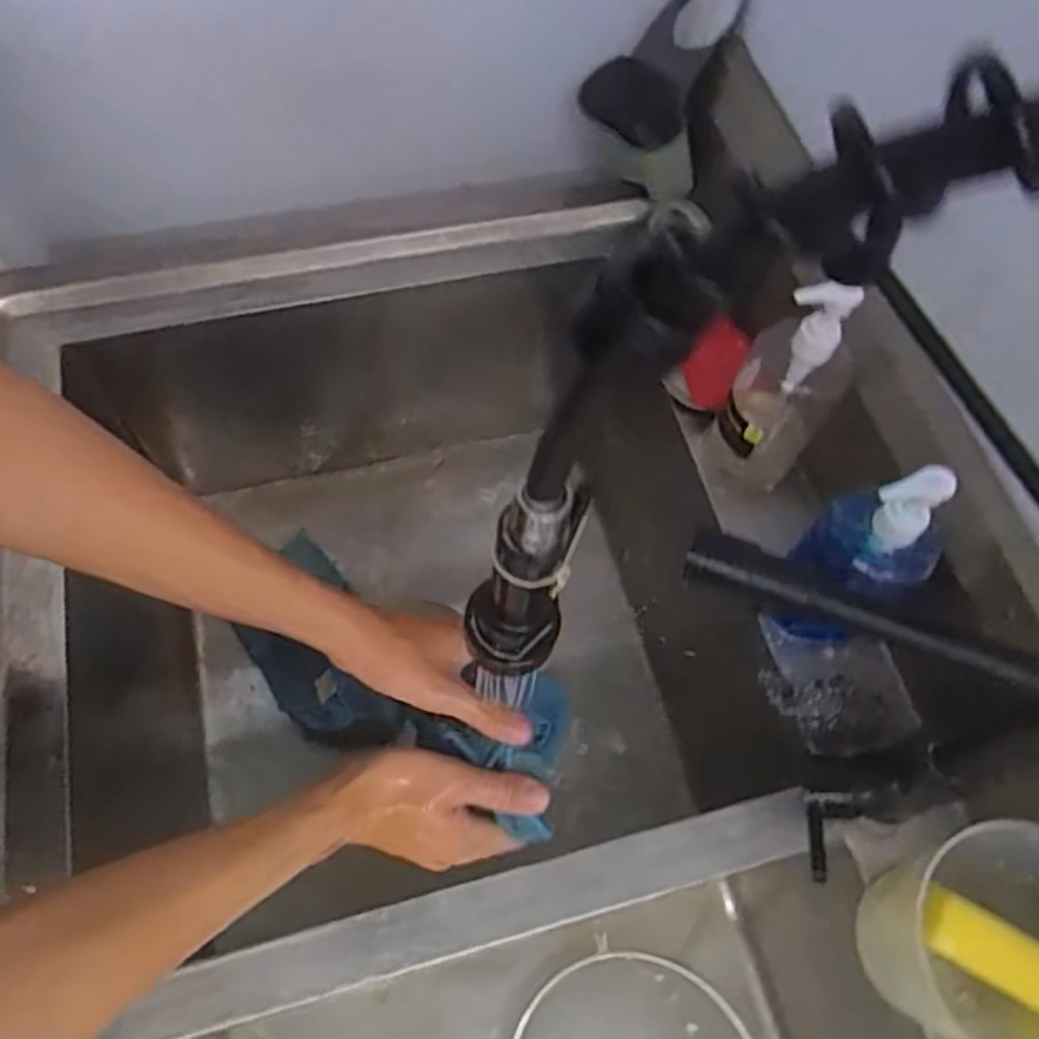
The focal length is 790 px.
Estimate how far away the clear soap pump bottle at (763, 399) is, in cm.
58.8
